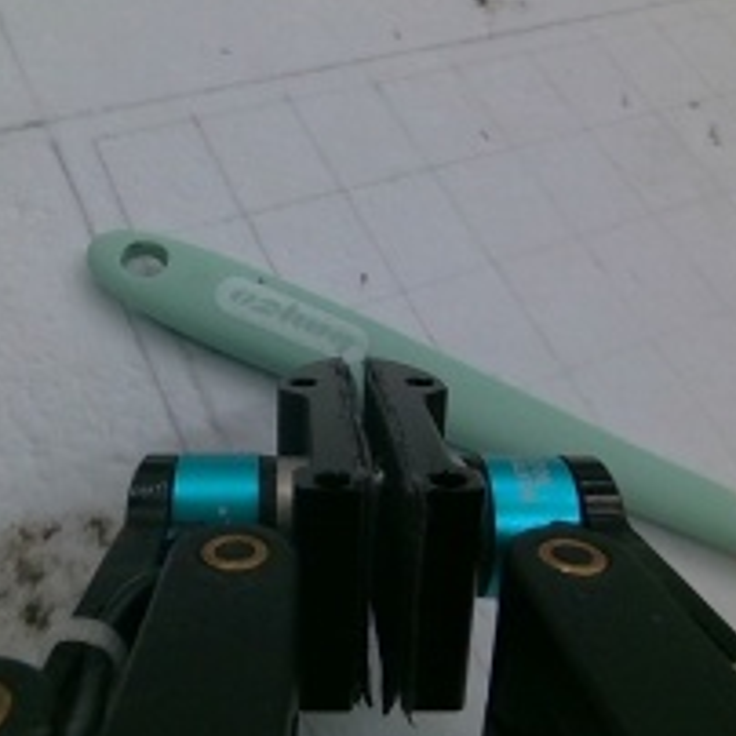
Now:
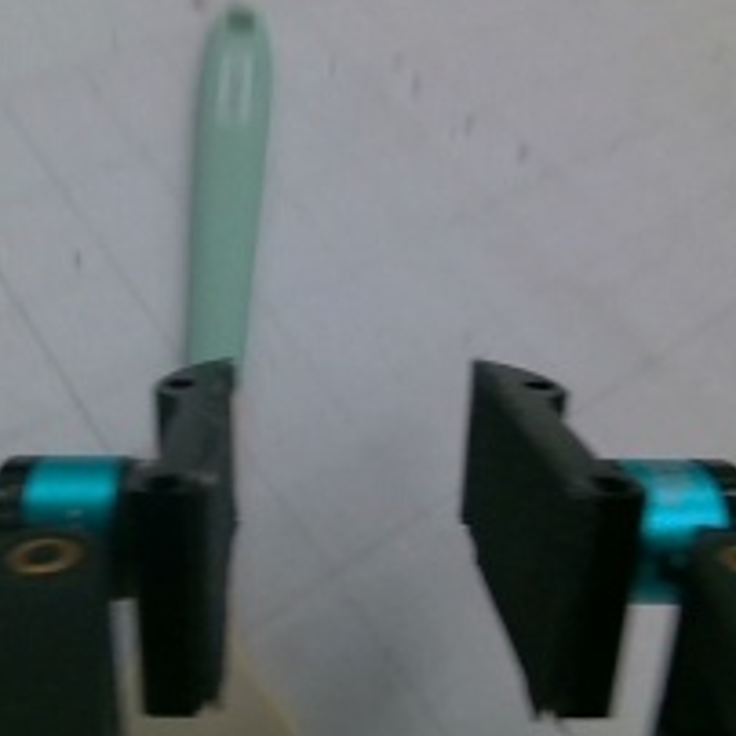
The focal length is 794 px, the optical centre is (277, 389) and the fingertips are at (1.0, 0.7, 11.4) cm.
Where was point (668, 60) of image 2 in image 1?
out of view
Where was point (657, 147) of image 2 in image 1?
out of view
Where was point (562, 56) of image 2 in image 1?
out of view
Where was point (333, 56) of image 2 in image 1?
[626, 90]
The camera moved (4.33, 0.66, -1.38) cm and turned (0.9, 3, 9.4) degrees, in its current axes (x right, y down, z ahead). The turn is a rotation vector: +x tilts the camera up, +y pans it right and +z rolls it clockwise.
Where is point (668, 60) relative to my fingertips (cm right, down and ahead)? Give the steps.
In image 1: out of view, so can't triangulate
Depth by eye ~ 21.3 cm
Right of the camera = (x - centre x) * depth / focal length = (668 - 277) * 21.3 / 794 = 10.5 cm
Down from the camera = (y - centre y) * depth / focal length = (60 - 389) * 21.3 / 794 = -8.8 cm
From the fingertips = (right, down, depth) - fingertips = (10.5, -8.8, 21.3) - (1.0, 0.7, 11.4) = (9.5, -9.5, 9.9) cm
Is that point where the fingertips would close? no
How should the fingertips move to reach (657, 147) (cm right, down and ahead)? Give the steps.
In image 1: out of view, so can't triangulate
Depth by eye ~ 19.3 cm
Right of the camera = (x - centre x) * depth / focal length = (657 - 277) * 19.3 / 794 = 9.2 cm
Down from the camera = (y - centre y) * depth / focal length = (147 - 389) * 19.3 / 794 = -5.9 cm
From the fingertips = (right, down, depth) - fingertips = (9.2, -5.9, 19.3) - (1.0, 0.7, 11.4) = (8.2, -6.6, 7.9) cm
Is that point where the fingertips would close? no
